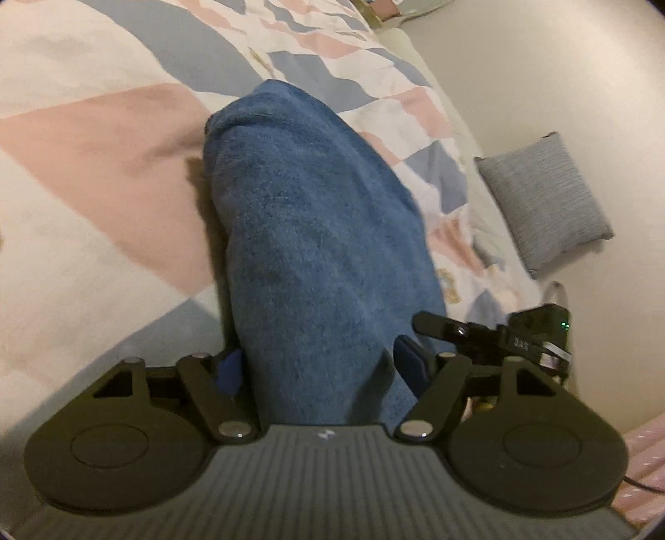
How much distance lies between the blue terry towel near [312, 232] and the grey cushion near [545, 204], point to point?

962 mm

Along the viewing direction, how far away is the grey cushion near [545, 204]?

775 mm

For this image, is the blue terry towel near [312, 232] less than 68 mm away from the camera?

no

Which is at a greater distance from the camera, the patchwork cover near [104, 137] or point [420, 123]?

point [420, 123]

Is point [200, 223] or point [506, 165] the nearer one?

point [200, 223]

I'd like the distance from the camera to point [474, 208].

845 mm

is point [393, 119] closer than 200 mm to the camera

no

